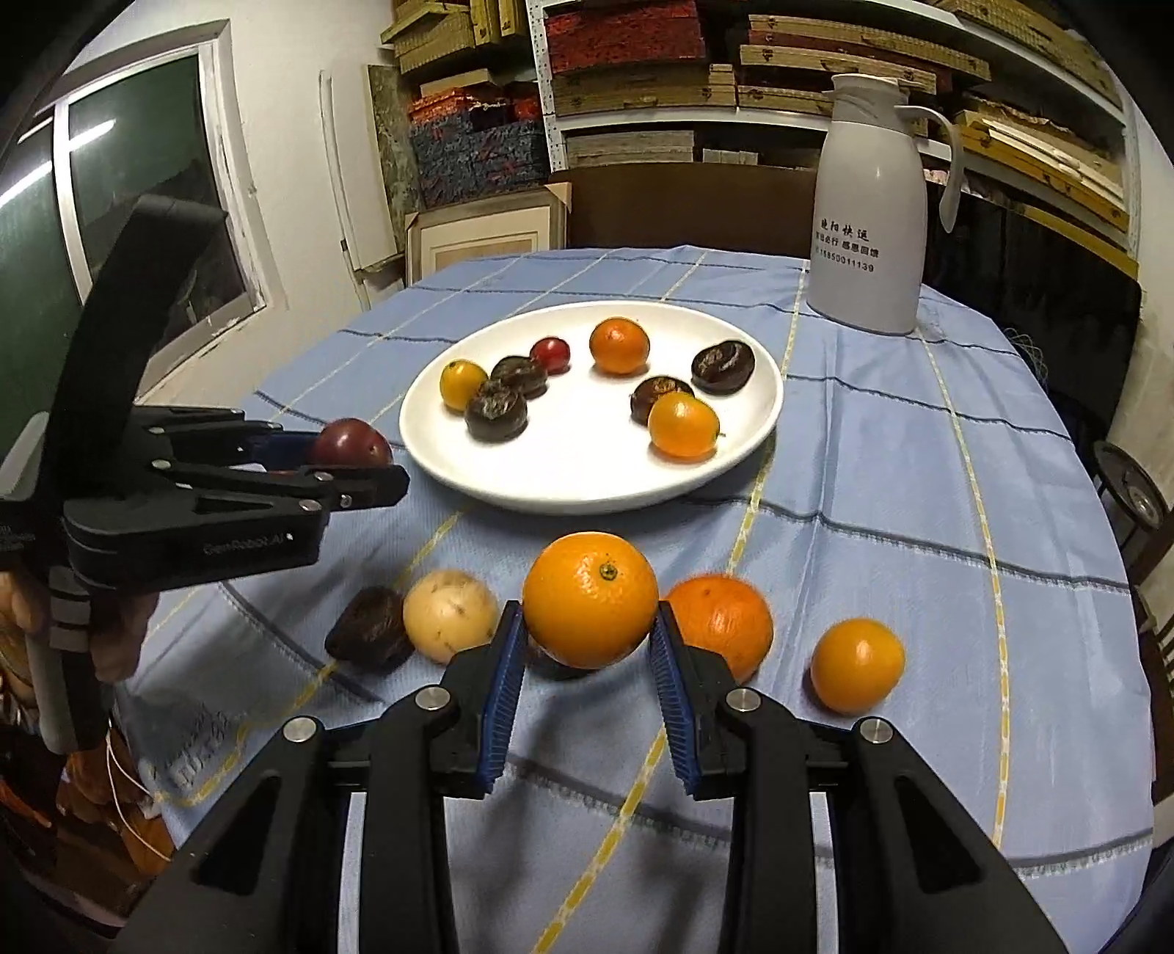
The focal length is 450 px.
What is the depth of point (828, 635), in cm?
14.8
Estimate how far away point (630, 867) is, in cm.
11.5
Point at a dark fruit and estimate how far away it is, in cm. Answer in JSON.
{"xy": [723, 369], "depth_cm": 29.1}
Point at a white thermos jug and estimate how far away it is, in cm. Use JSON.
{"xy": [870, 183], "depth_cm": 30.0}
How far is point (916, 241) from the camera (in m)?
0.320
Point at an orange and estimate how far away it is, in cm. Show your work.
Pixel: (588, 591)
Endpoints: (541, 647), (637, 550)
Size in the image = √((637 - 541)² + (647 - 550)²) = 136 px
Actual size ≈ 3.3 cm
Depth = focal length · actual size / size in the image = 450 · 3.3 / 136 = 10.9 cm
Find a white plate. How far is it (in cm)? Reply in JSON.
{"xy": [580, 455], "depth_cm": 27.2}
